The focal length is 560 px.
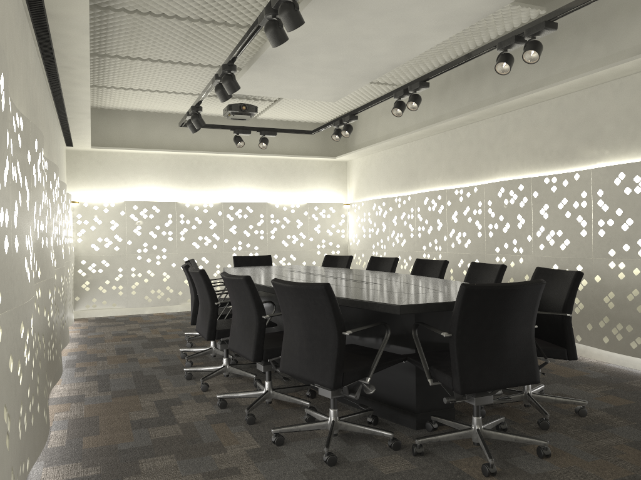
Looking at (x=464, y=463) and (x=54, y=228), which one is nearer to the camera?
(x=464, y=463)

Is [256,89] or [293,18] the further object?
[256,89]

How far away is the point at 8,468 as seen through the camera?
1413mm

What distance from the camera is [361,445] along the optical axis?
2509 mm

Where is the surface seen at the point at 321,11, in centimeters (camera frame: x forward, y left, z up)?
(297, -1, 122)

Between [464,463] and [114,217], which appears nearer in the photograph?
[464,463]

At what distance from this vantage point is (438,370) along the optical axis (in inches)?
92.1

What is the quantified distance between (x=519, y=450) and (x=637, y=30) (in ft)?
9.77

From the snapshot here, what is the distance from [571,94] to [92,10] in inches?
139

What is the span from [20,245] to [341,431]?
1.69m

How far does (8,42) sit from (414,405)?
7.58 ft

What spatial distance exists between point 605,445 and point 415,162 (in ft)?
14.0

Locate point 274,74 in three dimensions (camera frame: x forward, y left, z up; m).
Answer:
(4.10, 0.34, 1.23)

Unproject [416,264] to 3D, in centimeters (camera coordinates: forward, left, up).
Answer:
(448, -77, -20)

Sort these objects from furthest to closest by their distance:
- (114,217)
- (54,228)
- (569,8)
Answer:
(114,217) > (54,228) > (569,8)

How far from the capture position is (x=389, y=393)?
284 centimetres

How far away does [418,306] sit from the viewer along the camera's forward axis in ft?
7.71

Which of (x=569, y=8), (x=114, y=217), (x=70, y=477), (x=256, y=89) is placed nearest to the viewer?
(x=70, y=477)

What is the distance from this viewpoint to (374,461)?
2.33 m

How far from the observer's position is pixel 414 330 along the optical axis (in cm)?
246

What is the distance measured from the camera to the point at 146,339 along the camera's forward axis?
17.2 ft

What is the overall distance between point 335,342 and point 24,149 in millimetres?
1396

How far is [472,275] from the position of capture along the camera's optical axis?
12.4 ft
